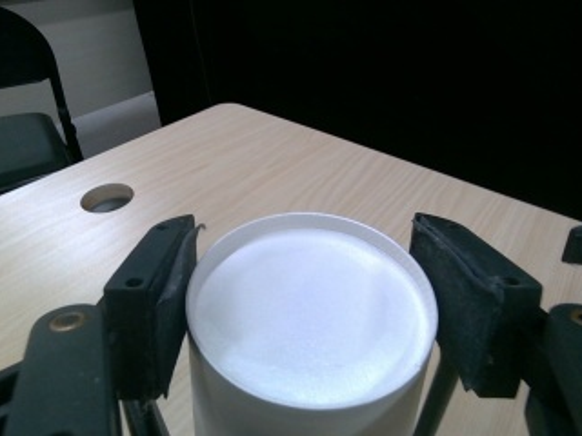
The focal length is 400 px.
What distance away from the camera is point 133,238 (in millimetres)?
327

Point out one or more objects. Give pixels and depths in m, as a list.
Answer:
- topmost cup (313, 318): 0.083 m

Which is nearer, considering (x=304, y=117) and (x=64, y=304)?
(x=64, y=304)

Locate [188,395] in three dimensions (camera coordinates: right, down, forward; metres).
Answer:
(-0.060, 0.102, 0.224)

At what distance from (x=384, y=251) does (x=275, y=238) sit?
27mm

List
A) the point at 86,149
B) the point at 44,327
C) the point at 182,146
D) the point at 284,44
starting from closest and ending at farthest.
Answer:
the point at 44,327, the point at 182,146, the point at 284,44, the point at 86,149

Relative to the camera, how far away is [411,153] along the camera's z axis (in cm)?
110.7

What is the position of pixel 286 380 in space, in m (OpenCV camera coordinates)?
(-0.001, 0.030, 0.072)

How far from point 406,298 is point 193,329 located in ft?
0.148

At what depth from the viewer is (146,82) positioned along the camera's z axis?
1.552 m

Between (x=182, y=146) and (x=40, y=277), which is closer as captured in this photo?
(x=40, y=277)

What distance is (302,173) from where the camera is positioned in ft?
1.365

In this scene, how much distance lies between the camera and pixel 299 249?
0.097 m

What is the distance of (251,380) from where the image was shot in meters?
0.071

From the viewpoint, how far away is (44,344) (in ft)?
0.194

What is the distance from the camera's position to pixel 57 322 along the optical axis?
65 millimetres

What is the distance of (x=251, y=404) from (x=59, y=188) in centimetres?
39.3

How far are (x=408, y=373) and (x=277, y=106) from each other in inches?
51.75
